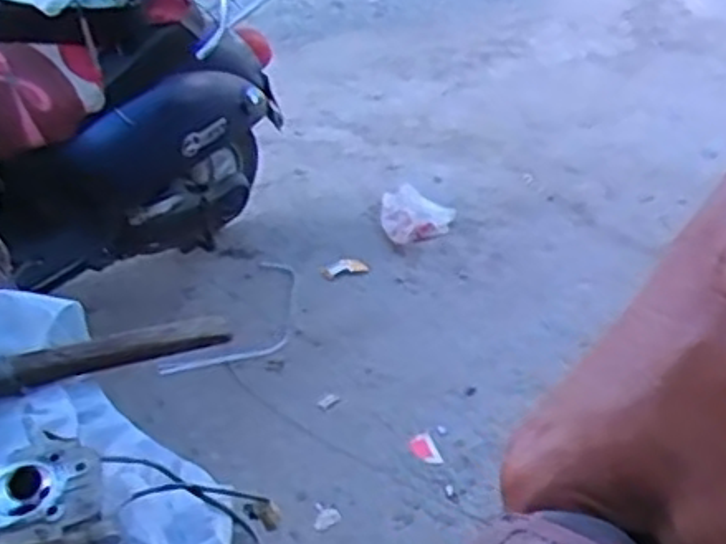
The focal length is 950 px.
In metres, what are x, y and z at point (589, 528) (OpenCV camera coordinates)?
(0.065, 0.073, 0.273)

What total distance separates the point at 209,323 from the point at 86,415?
0.159m

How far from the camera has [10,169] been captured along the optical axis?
59.74 inches

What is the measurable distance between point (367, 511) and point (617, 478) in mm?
1337

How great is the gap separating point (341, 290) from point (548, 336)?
17.85 inches

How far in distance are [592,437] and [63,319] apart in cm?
67.0

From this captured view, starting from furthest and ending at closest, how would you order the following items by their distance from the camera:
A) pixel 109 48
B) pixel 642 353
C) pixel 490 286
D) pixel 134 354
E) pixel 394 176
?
pixel 394 176
pixel 490 286
pixel 109 48
pixel 134 354
pixel 642 353

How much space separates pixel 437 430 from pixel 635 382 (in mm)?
1464

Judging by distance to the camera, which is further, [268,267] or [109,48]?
[268,267]

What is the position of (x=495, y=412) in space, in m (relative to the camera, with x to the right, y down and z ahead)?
(0.249, 0.265, 1.799)

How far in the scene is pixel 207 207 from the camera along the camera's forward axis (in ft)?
6.437

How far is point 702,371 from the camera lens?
27.7 cm

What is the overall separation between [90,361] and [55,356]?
3.1 centimetres

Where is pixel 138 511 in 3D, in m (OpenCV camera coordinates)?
(-0.164, 0.175, 0.683)

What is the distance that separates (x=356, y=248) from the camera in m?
2.170

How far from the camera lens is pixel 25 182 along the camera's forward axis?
154.8 centimetres

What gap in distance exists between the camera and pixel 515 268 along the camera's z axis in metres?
2.187

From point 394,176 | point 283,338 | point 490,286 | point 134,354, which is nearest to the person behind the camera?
point 134,354

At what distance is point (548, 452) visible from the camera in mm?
296

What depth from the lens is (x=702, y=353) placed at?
27.9cm

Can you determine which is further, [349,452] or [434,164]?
[434,164]

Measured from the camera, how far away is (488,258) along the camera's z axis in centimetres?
221.8

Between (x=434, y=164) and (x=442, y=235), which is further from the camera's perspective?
(x=434, y=164)
